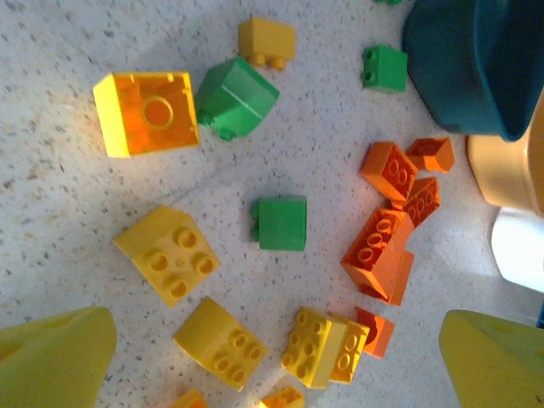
I want to point straight at the teal bin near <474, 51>. In my camera view, up or down? Up
Could you work out the full three-part move from my fingertips to the green brick near <235, 98> (cm)? 2.2 centimetres left, then 4.4 centimetres up, then 11.0 centimetres forward
From the tips of the fingers, how far forward along the approach axis is the teal bin (cm)? 20.3 centimetres
Sideways, where's the teal bin compared to the fingertips (cm)? 14.5 centimetres right
